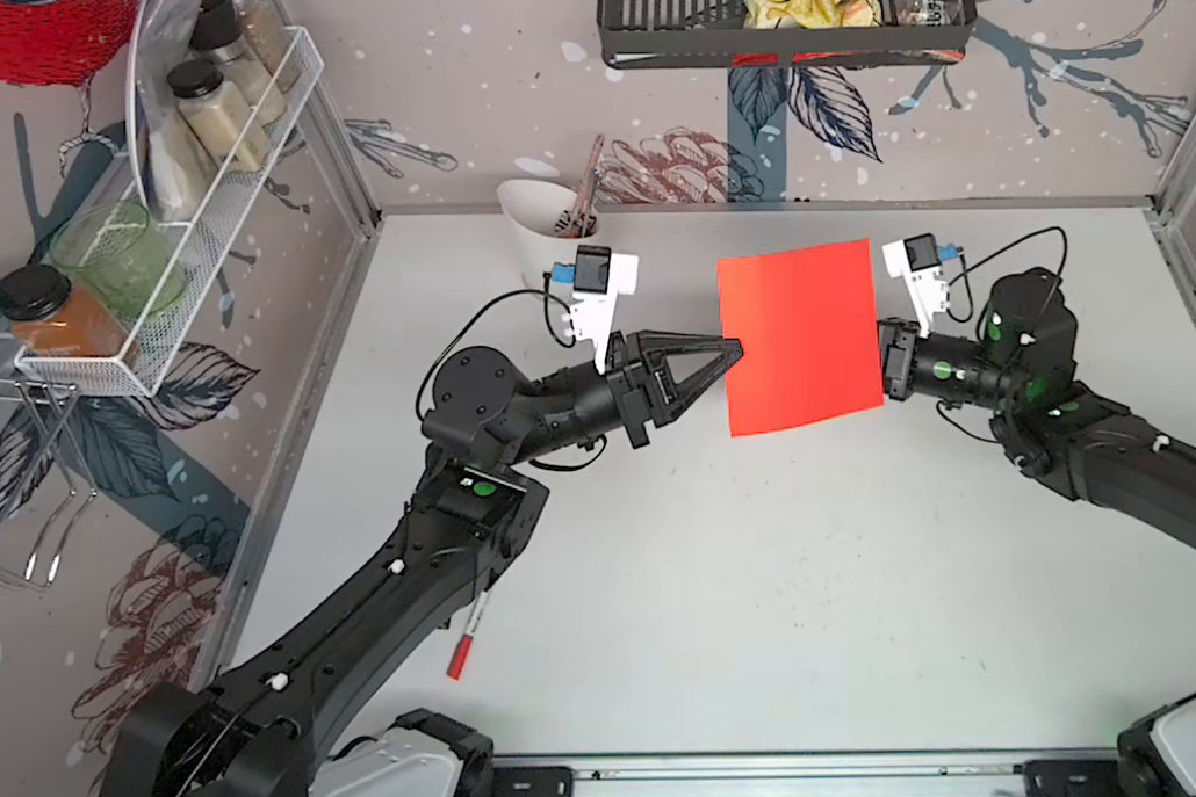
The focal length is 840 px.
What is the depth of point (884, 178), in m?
1.254
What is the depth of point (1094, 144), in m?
1.222
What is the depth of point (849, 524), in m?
0.926
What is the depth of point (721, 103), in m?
1.169
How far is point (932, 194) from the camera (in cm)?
127.2
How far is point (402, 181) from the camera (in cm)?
124.2
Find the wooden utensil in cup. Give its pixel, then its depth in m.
(573, 223), 1.109 m
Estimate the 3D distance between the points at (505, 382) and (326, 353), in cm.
69.8
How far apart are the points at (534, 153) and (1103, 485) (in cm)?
87.8
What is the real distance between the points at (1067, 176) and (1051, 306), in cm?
65.9
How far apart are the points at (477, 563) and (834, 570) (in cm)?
45.3
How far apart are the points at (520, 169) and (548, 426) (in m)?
0.687
